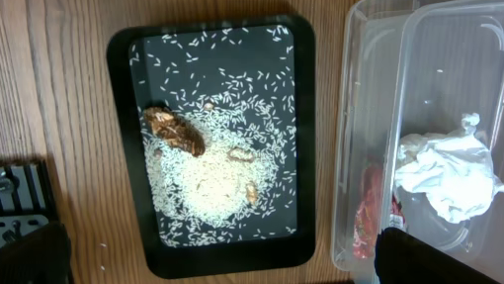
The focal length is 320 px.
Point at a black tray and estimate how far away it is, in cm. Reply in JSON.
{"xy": [277, 252], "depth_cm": 39.4}
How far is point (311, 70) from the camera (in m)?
0.33
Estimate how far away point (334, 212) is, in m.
0.39
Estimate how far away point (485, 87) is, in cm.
34.2
